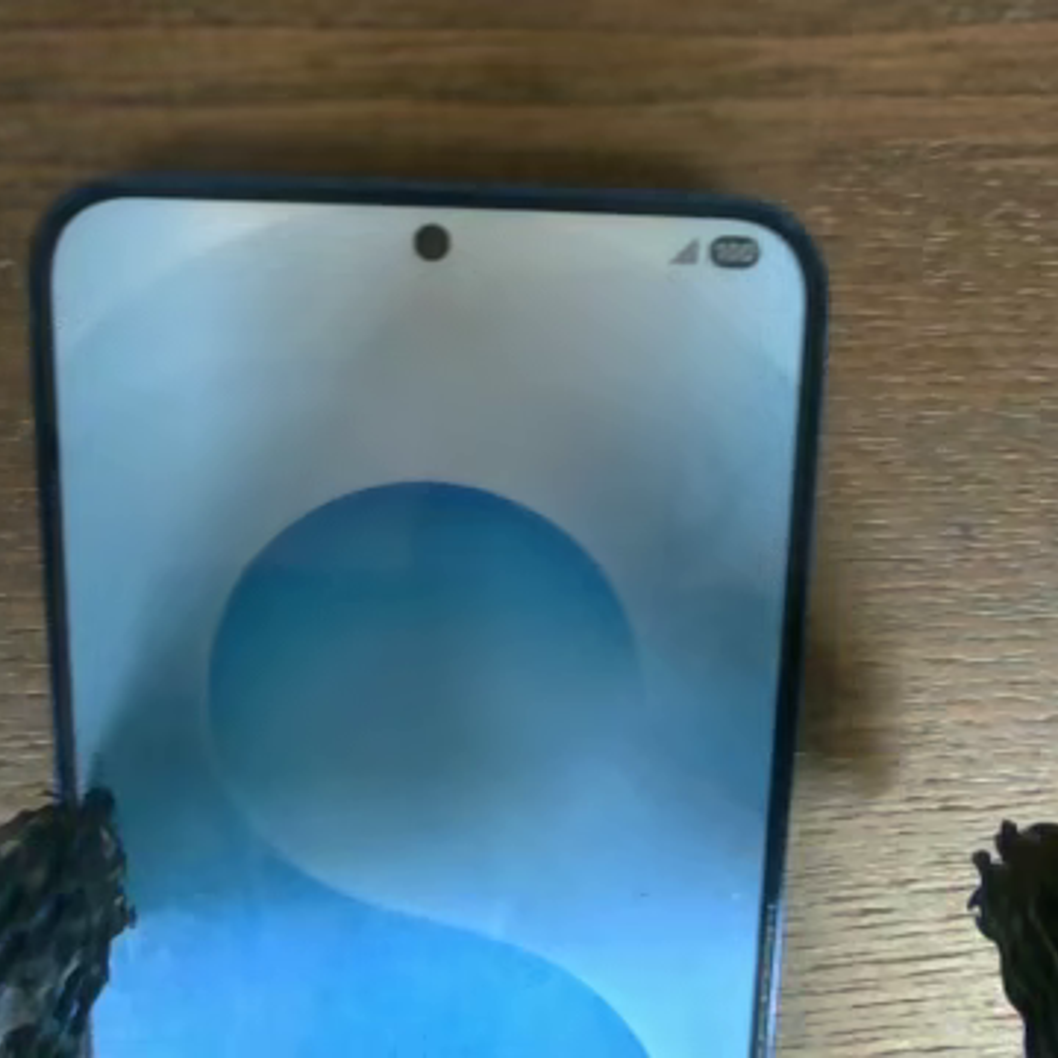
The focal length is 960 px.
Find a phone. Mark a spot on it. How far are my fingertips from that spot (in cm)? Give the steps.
Where the fingertips would meet: at (562, 868), depth ≈ 9.5 cm
Phone: at (430, 407), depth ≈ 9.5 cm
Ahead = object depth − fingertip depth = 9.5 − 9.5 = 0.0 cm
Right of the fingertips ≈ -1.3 cm
Down from the fingertips ≈ -4.6 cm
Total distance = √(ahead² + right² + down²) = √(0.0² + (-1.3)² + (-4.6)²) = 4.8 cm
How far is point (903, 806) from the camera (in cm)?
11.3
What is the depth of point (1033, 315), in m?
0.105
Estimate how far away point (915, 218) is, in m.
0.103
